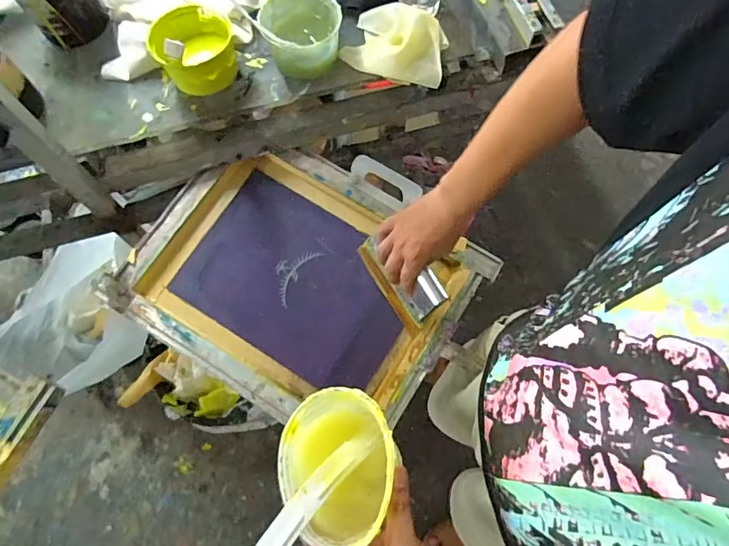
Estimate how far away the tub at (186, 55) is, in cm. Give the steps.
Edge pixels: (191, 3), (191, 95)
Real span ≈ 13.4 cm
Span in pixels = 95 - 3 = 92 px
Focal length ≈ 470 px
Distance = focal length × real span / span in pixels = 470 × 13.4 / 92 = 68.5 cm
